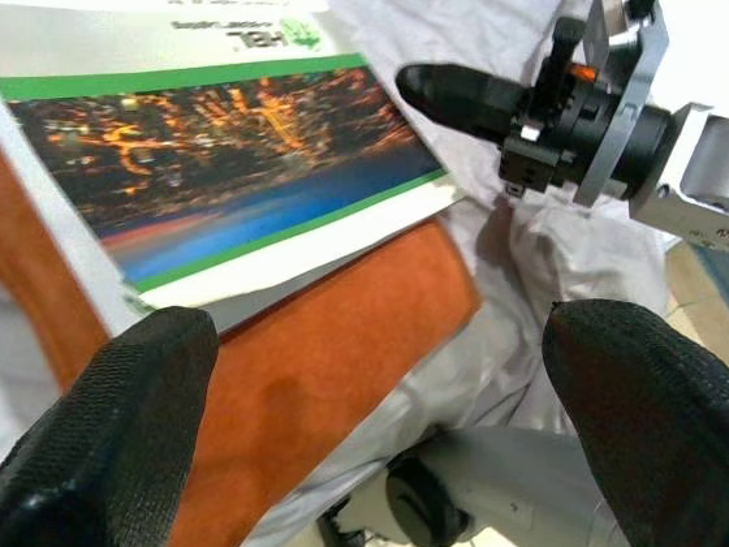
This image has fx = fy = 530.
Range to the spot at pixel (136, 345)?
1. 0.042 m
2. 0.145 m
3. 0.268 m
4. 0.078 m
4.
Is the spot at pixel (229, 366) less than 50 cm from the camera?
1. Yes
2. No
1.
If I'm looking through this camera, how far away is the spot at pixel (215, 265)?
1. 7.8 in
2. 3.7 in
1.
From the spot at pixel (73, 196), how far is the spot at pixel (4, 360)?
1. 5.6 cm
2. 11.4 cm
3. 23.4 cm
2.
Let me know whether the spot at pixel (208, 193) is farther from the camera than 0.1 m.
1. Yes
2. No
1.
